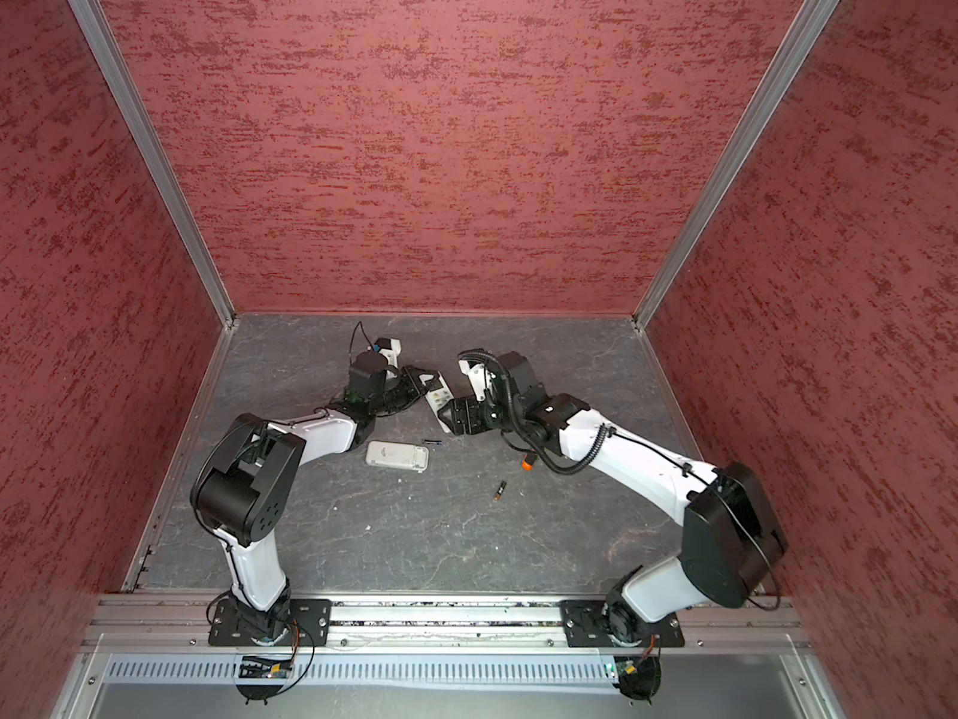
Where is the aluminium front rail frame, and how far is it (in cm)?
(109, 623), 77.2 cm
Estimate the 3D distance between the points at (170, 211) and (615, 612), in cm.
117.0
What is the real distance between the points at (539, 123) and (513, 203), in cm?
17.4
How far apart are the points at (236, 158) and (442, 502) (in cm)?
84.7
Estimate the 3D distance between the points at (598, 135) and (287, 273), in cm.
80.3
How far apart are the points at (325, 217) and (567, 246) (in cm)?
60.2
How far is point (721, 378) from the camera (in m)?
0.96
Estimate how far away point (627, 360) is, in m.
1.15
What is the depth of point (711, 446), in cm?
99.3
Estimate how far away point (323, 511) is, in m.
0.88
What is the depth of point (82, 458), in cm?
73.2
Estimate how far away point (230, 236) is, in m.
1.08
